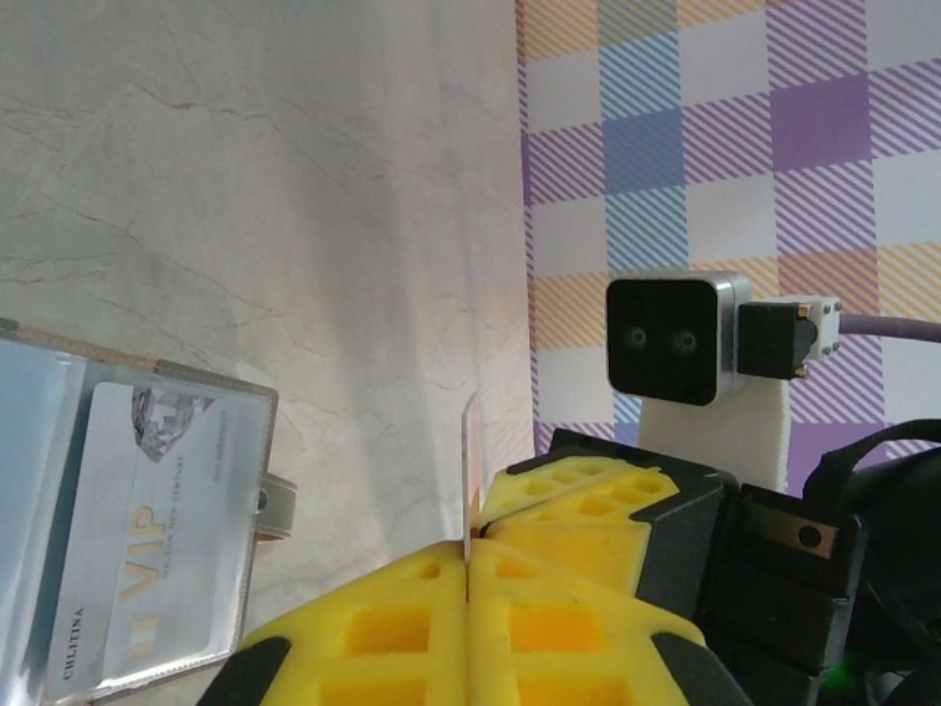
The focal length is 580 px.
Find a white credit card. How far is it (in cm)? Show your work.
Location: (138, 594)
Opposite edges: (126, 675), (168, 390)
Apparent size = √((168 - 126)² + (675 - 390)²) = 288 px
Physical size ≈ 8.5 cm
Distance from the camera = focal length × physical size / apparent size = 580 × 8.5 / 288 = 17.1 cm
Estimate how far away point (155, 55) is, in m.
0.199
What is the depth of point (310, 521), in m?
0.269
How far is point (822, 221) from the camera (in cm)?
59.1
